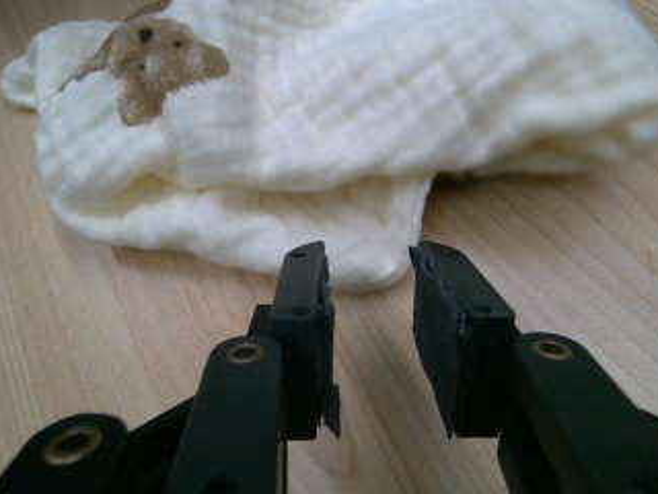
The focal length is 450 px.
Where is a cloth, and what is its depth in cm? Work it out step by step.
Position in the image: (256, 124)
Edge pixels: (35, 145), (652, 145)
Size in pixels = 652 - 35 = 617 px
Real size ≈ 18.9 cm
Depth = focal length * real size / size in pixels = 450 * 18.9 / 617 = 13.8 cm
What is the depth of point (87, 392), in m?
0.131
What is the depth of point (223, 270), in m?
0.142
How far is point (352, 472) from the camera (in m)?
0.113
